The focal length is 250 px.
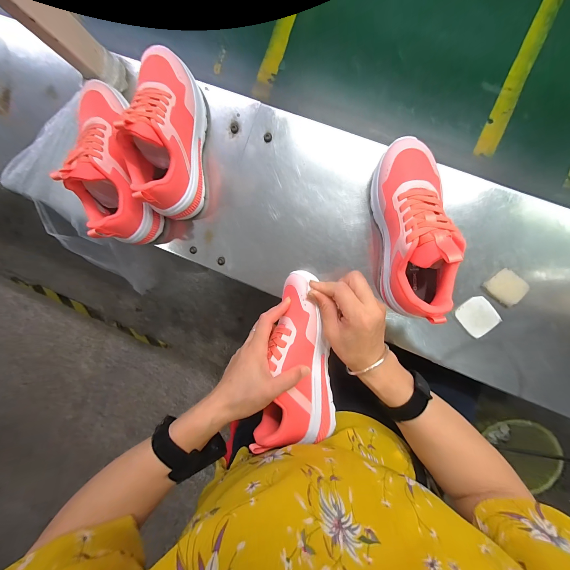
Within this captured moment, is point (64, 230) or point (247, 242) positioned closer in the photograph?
point (247, 242)

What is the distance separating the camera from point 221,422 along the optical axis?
0.27m

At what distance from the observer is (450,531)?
205mm

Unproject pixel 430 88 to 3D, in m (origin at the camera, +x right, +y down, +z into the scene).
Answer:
(0.216, -0.291, 0.370)

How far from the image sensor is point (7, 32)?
44.3 cm

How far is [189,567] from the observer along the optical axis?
0.477 ft

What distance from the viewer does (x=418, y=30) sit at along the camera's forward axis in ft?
1.21

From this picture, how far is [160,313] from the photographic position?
119.0 centimetres

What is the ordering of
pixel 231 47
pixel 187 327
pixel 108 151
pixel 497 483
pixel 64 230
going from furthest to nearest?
1. pixel 187 327
2. pixel 64 230
3. pixel 231 47
4. pixel 108 151
5. pixel 497 483

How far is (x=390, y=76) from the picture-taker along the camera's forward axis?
377 millimetres

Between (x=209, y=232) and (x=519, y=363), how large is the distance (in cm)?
51.5

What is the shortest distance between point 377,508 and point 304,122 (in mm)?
463

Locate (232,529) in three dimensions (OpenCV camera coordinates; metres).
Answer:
(-0.035, 0.162, 0.166)

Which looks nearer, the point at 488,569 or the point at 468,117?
the point at 488,569

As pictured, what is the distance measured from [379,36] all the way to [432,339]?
460mm

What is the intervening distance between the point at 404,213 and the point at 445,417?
245 millimetres

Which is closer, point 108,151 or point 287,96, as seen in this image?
point 108,151

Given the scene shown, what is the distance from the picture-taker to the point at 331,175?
370 millimetres

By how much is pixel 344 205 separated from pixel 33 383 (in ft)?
5.44

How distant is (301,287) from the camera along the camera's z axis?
325 millimetres

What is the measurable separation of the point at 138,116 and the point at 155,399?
50.42 inches

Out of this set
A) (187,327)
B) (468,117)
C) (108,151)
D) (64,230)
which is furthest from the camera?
(187,327)

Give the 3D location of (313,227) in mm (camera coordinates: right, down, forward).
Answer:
(44, -88, 382)
